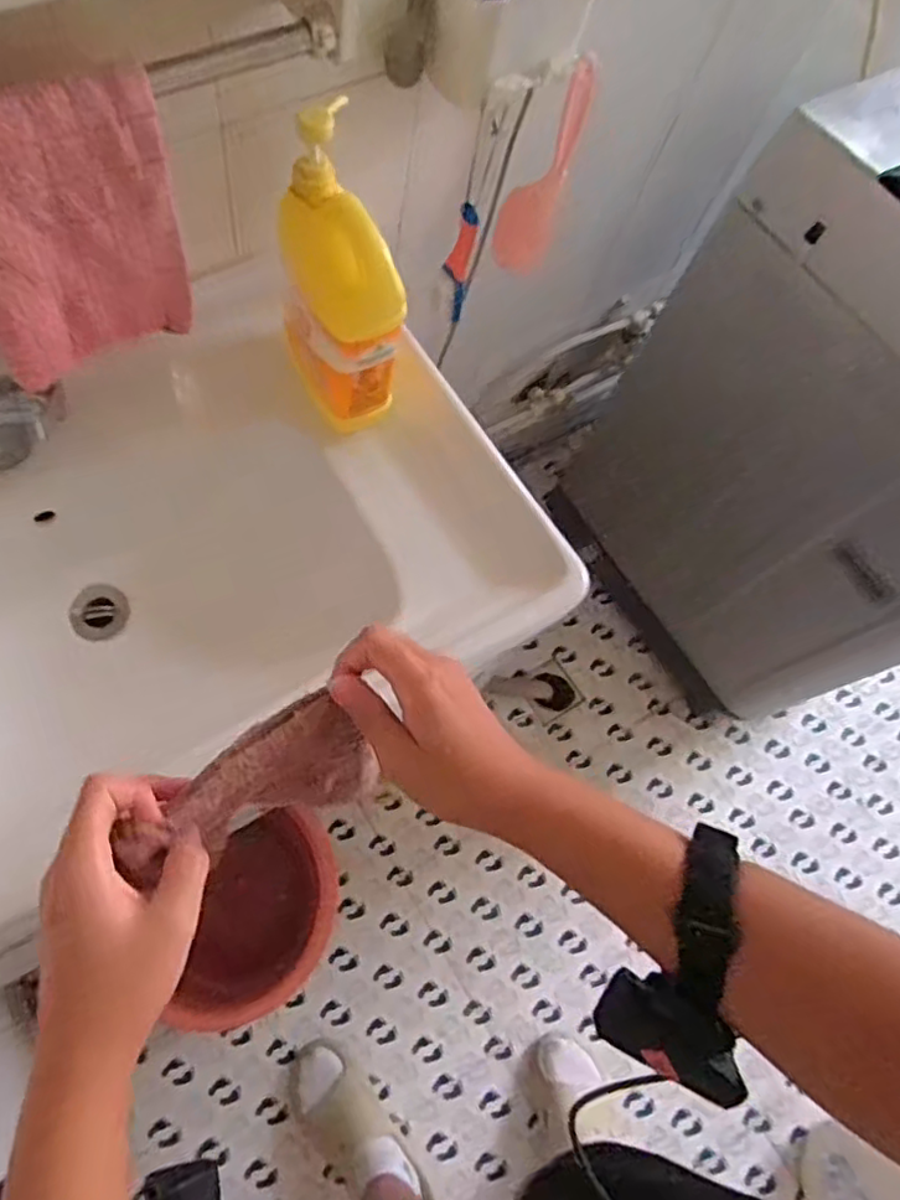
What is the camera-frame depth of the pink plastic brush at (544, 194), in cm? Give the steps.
Opposite edges: (584, 56), (518, 272)
Real size parallel to the image plane ≈ 23.0 cm
Size in pixels = √((584 − 518)² + (272 − 56)²) = 226 px
Focal length ≈ 720 px
Distance from the camera = focal length × real size / size in pixels = 720 × 23.0 / 226 = 73.3 cm
